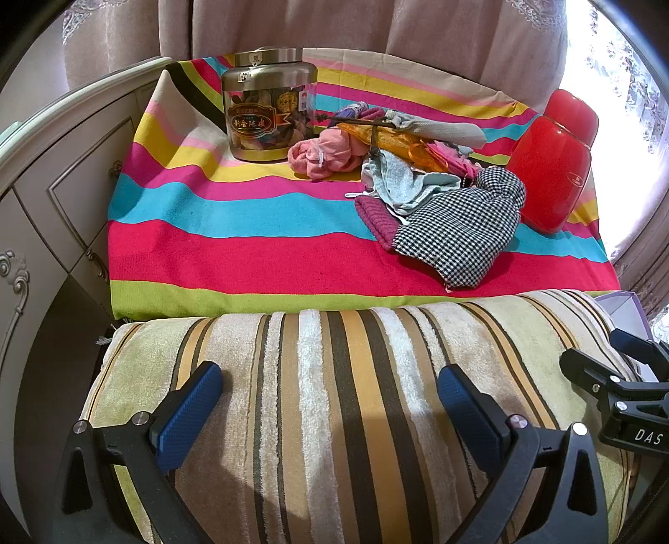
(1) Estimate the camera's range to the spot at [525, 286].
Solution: Roughly 0.231m from the viewpoint.
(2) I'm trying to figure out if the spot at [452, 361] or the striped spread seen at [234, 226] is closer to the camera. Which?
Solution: The spot at [452, 361], I think.
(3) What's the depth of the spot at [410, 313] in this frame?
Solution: About 0.136m from the camera.
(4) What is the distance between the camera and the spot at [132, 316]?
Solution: 0.183m or so.
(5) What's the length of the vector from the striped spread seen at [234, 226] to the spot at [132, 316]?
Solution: Roughly 0.134m in a straight line.
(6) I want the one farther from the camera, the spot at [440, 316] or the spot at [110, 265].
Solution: The spot at [110, 265] is farther.
